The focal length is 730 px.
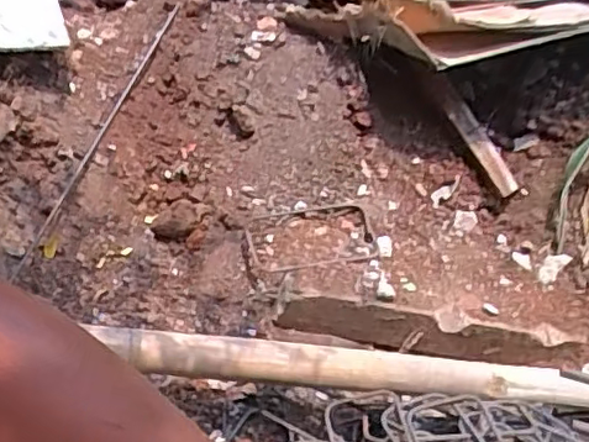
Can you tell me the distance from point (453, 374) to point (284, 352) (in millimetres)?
314

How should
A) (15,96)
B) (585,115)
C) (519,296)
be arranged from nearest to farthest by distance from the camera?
(15,96) < (519,296) < (585,115)

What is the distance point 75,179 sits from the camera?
4.374 feet

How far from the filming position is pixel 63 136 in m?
1.32

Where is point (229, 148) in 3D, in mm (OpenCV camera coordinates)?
(-131, -144, 1451)

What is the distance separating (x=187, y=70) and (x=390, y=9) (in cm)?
40.8

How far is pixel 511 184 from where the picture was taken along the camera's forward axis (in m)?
1.72

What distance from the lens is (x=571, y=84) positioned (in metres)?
1.77

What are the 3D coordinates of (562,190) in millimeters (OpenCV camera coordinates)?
(589, -67, 1736)

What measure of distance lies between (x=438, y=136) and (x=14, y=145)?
90.5 cm

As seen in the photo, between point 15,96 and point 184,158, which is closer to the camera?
point 15,96

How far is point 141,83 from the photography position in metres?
1.42

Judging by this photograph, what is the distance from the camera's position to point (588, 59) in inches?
69.47

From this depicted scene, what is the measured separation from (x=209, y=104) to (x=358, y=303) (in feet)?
1.62

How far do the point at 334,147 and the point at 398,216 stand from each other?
19.3 centimetres

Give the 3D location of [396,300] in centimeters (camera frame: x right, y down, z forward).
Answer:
(18.4, 14.6, 137.9)

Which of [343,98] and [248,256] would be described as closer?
[248,256]

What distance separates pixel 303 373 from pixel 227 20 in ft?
2.46

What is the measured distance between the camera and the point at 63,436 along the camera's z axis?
0.785ft

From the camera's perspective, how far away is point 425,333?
1425mm

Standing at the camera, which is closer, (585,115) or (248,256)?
(248,256)

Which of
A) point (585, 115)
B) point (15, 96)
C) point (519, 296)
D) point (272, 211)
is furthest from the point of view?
point (585, 115)

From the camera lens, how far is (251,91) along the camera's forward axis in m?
1.46
